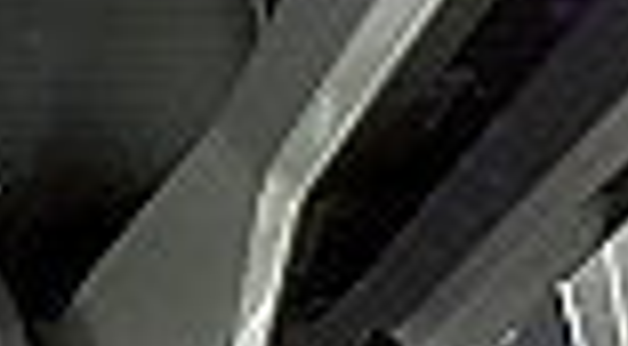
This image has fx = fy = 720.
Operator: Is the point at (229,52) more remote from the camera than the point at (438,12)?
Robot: yep
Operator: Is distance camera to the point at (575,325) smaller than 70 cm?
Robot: nope
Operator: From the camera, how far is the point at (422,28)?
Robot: The camera is separated from the point at (422,28) by 15.6 cm.
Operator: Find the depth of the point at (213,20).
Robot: In camera coordinates, the point at (213,20) has a depth of 34.9 cm.
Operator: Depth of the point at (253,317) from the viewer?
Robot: The camera sees the point at (253,317) at a depth of 18.0 cm.
